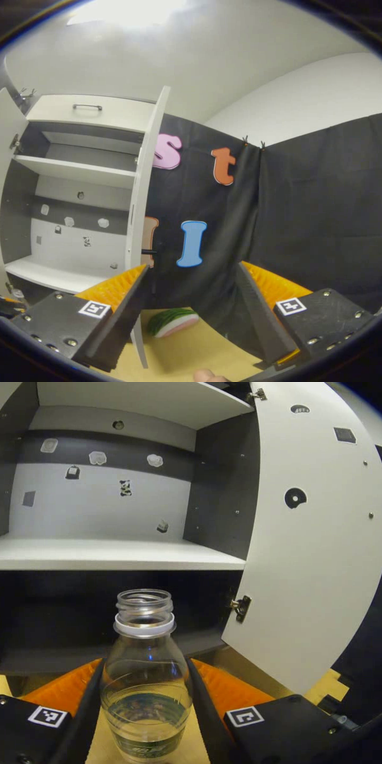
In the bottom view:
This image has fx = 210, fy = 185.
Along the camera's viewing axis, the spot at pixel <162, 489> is 52 cm out.
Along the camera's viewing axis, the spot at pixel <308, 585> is 28 cm out.
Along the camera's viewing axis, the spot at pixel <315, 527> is 26 cm out.
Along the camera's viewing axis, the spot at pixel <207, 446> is 48 cm out.
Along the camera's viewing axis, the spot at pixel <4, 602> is 27 cm out.
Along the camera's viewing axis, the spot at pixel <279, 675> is 29 cm out.
